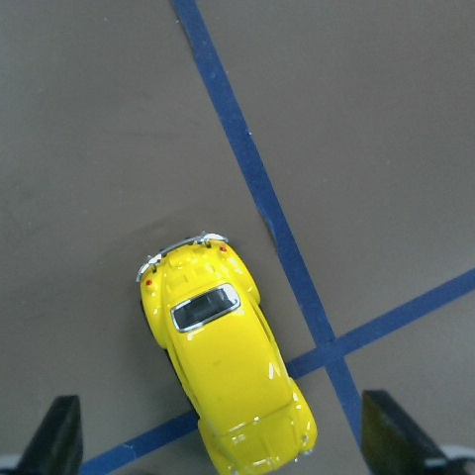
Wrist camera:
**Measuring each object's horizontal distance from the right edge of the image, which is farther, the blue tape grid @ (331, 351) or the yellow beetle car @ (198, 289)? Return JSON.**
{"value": "the yellow beetle car"}

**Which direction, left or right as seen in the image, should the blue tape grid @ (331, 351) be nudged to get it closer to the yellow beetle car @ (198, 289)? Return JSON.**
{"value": "left"}

